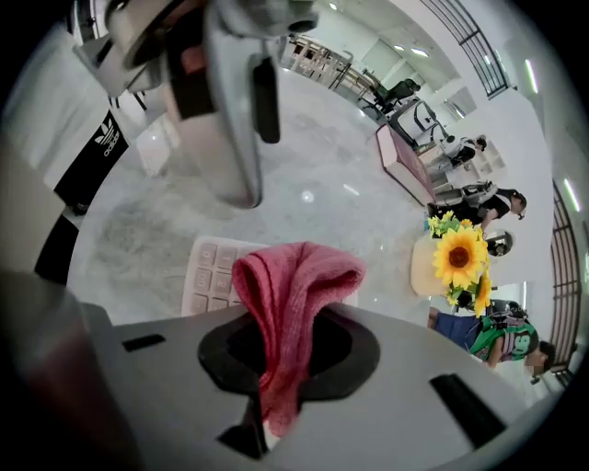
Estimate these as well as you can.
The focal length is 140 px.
Operator: what depth is the surface at column 411, row 218 at
Roughly is fine.
Robot: Around 29 centimetres
Operator: Which one is closer up, the white calculator at column 211, row 273 or the surface at column 368, row 144?
Robot: The white calculator at column 211, row 273
Operator: How far back from the lens is the surface at column 233, row 292? Roughly is fine.
Robot: Around 10 centimetres
Operator: Which would the camera see as farther away: the surface at column 166, row 264 or the surface at column 407, row 179?
Robot: The surface at column 407, row 179
